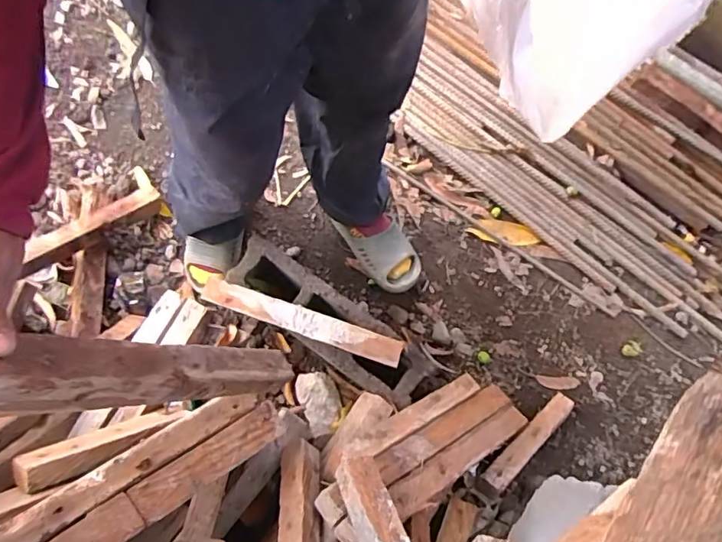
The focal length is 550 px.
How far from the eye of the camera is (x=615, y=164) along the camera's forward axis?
1392 millimetres

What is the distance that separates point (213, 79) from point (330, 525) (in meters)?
0.600

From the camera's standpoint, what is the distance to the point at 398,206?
1.285 metres

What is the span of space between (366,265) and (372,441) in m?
0.457

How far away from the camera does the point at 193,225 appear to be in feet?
3.000

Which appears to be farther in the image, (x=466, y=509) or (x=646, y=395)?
(x=646, y=395)

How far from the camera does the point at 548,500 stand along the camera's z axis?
34.24 inches

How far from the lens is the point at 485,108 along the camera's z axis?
1.391m

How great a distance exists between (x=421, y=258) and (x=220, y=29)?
2.628 ft

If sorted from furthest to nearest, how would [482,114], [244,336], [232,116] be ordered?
[482,114] > [244,336] > [232,116]

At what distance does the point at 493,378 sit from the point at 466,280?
0.226 metres

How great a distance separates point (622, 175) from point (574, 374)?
513mm

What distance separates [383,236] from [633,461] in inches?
27.76

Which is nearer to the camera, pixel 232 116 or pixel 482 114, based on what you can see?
pixel 232 116

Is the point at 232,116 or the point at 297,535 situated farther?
the point at 297,535

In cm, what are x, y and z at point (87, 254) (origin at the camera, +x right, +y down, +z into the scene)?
(-56.7, -3.3, 109.6)

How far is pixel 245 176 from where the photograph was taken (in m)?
0.685

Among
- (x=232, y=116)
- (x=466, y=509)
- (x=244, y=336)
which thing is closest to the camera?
(x=232, y=116)

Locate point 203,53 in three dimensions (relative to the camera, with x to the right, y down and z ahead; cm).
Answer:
(-15.2, -20.8, 52.7)

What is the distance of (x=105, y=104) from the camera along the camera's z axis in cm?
131.5

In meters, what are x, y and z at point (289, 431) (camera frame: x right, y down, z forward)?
(-0.116, 0.259, 0.862)

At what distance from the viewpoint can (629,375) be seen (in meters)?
1.250

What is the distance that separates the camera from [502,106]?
139.4 cm
